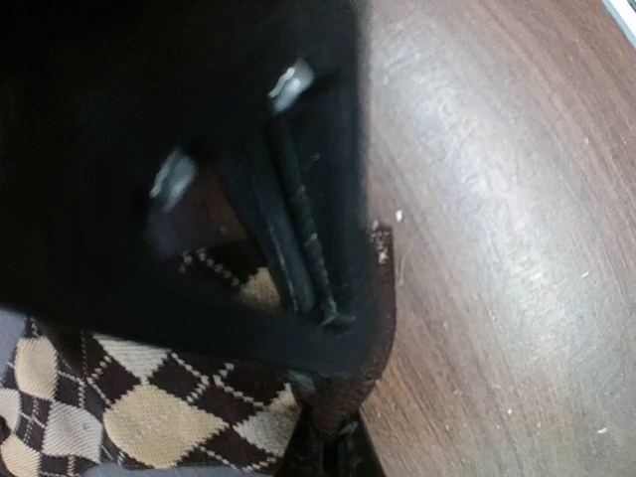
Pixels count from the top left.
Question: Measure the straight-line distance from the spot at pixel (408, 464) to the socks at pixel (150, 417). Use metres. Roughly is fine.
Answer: Approx. 0.09 m

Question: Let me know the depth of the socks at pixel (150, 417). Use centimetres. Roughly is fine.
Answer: Approx. 10 cm

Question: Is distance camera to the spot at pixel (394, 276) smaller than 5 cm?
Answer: No

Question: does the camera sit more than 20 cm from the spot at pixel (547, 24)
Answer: No

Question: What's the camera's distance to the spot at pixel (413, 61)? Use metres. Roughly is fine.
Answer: Approx. 0.09 m

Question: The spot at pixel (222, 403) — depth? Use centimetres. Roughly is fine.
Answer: Approx. 10 cm

